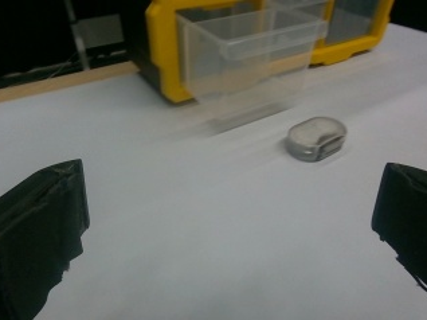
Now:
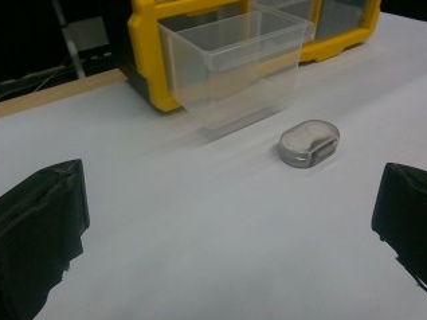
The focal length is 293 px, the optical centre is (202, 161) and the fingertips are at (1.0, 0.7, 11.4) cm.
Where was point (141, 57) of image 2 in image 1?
[156, 45]
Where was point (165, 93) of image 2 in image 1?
[177, 83]
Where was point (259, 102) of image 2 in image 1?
[270, 98]
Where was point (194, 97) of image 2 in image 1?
[205, 90]
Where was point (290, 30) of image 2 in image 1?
[304, 26]
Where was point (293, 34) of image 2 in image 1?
[306, 30]
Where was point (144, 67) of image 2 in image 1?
[158, 56]
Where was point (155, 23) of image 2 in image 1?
[172, 13]
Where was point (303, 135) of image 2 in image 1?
[311, 130]
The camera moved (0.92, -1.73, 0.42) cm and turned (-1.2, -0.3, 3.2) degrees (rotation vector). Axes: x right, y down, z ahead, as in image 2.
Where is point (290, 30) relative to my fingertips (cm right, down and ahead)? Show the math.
Same point in image 1: (304, 26)
Lens distortion: small
With the camera's turn undone = (304, 26) rotated by (1.2, 0.3, -3.2) degrees = (299, 13)
Disparity in y = 13 - 30 = -17 px
Pixels from centre = 13 - 161 = -148 px
Depth = (focal length × move down - pixels from centre × move ahead) / disparity = (293 × (-1.73) - (-148) × 0.42) / (-17) = (-506.89 - (-62.16)) / (-17) = -444.73 / (-17) = 26.2 cm
Right of the camera ≈ 7.9 cm
Down from the camera ≈ -11.9 cm
Offset = (right, down, depth) - fingertips = (7.9, -11.9, 26.2) - (1.0, 0.7, 11.4) = (6.9, -12.6, 14.8) cm
Between the fingers? no
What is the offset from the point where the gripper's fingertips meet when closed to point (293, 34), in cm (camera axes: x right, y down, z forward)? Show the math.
Same point in image 1: (306, 30)
Lens distortion: small
With the camera's turn undone = (306, 30) rotated by (1.2, 0.3, -3.2) degrees = (301, 17)
Disparity in y = 17 - 34 = -17 px
Pixels from centre = 17 - 161 = -144 px
Depth = (focal length × move down - pixels from centre × move ahead) / disparity = (293 × (-1.73) - (-144) × 0.42) / (-17) = (-506.89 - (-60.48)) / (-17) = -446.41 / (-17) = 26.3 cm
Right of the camera ≈ 8.2 cm
Down from the camera ≈ -11.5 cm
Offset = (right, down, depth) - fingertips = (8.2, -11.5, 26.3) - (1.0, 0.7, 11.4) = (7.2, -12.2, 14.9) cm
Between the fingers? no
